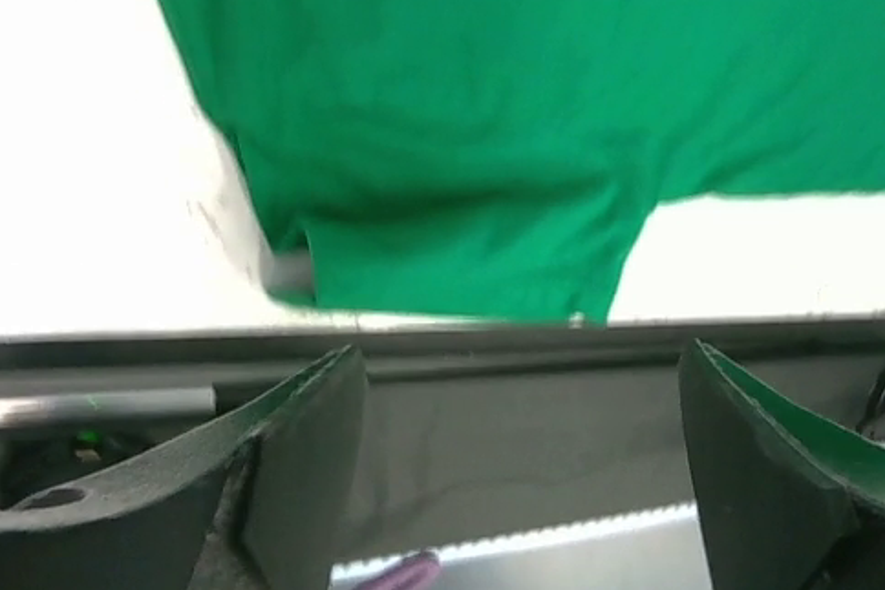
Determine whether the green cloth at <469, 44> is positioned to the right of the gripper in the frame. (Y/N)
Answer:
N.
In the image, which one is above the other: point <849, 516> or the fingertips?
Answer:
The fingertips.
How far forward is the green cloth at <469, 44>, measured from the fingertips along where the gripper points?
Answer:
176 mm.
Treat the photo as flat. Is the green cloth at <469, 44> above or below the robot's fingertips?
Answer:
Above.
